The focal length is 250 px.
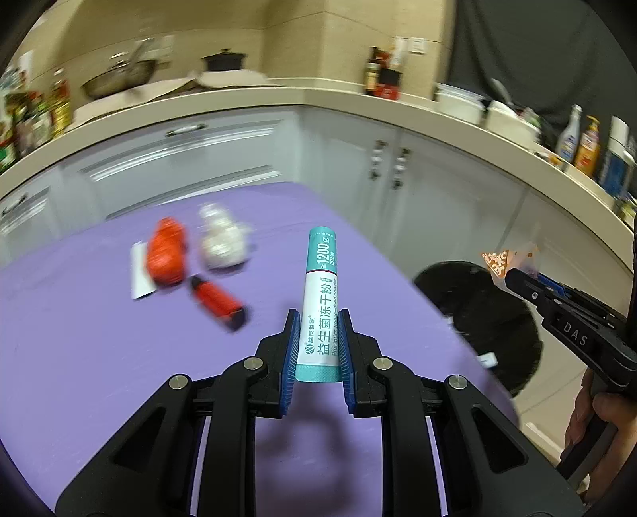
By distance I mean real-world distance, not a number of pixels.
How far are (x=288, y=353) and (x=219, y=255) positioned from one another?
6.92 inches

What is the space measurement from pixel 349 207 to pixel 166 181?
58.9 cm

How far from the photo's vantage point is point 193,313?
206mm

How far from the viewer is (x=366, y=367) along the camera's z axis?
0.079 metres

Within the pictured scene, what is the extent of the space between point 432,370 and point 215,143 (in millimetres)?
765

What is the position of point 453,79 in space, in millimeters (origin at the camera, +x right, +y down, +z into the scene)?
(625, -831, 795)

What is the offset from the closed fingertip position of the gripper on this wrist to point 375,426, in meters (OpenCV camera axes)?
(0.041, 0.090, 0.015)

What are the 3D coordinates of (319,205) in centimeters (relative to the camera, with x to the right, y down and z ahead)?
(-0.1, -8.2, 38.4)

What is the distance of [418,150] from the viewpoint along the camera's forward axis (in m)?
0.529

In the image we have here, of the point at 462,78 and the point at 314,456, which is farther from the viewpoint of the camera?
the point at 462,78

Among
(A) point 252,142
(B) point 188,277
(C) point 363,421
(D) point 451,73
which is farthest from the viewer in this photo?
(D) point 451,73

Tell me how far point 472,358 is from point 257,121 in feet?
2.667

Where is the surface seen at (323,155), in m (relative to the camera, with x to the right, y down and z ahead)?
(0.012, -0.349, 0.791)

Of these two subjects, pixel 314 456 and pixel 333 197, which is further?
pixel 333 197

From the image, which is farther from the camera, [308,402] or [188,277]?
[188,277]

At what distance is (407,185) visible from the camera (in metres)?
0.598

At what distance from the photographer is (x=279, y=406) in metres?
0.064

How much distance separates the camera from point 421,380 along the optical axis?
0.071 m

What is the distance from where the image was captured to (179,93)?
50.5 cm

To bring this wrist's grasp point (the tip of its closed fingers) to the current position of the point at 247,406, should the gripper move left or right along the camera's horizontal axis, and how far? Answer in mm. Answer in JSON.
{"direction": "left", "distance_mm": 21}

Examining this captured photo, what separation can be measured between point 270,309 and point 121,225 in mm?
308

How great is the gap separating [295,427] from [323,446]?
0.025 meters

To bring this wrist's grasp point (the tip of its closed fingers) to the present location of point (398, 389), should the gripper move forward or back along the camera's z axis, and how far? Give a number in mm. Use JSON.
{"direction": "back", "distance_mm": 66}

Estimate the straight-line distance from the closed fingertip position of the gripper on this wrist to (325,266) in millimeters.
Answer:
30

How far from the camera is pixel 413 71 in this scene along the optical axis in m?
0.861

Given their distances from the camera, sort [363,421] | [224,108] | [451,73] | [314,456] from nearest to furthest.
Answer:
1. [314,456]
2. [363,421]
3. [224,108]
4. [451,73]

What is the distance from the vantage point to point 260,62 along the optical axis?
0.990 meters
